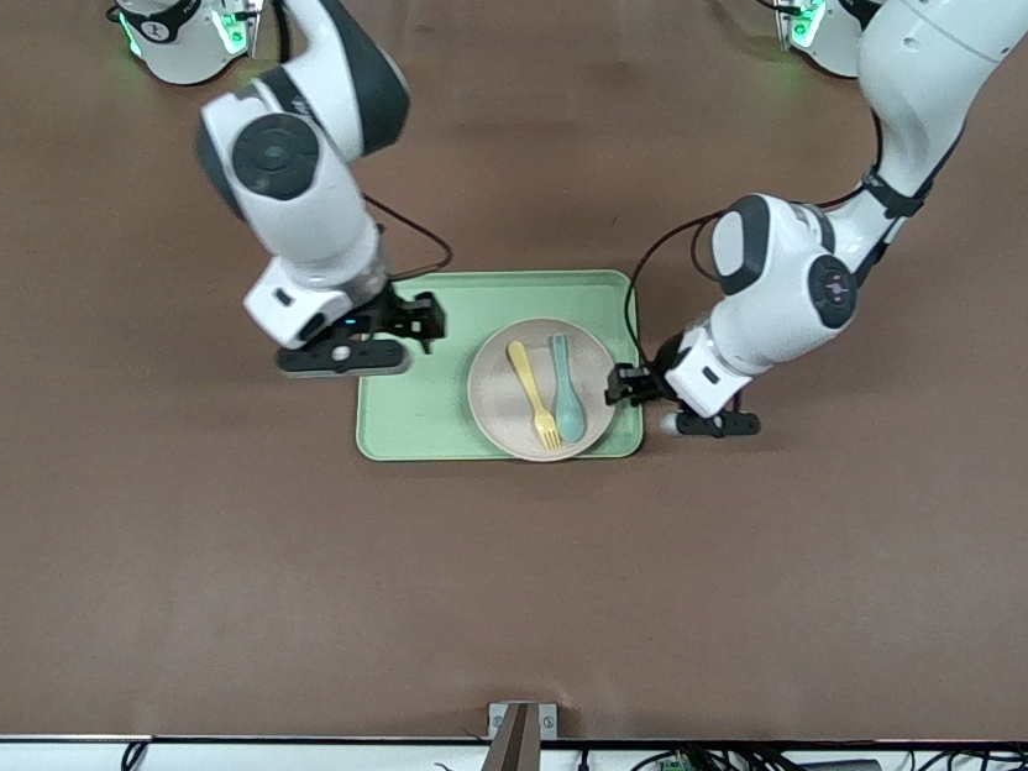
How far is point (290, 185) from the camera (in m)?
0.591
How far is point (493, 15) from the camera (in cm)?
133.3
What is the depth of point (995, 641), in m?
0.992
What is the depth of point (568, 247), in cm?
118.7
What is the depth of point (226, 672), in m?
0.994
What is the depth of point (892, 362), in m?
1.117
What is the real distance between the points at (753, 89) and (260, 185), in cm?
93.4
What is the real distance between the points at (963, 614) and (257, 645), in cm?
87.1
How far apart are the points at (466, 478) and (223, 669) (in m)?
0.374
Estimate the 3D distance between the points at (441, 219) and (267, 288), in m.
0.523
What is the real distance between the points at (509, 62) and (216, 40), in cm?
45.9
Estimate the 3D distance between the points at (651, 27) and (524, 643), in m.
0.958
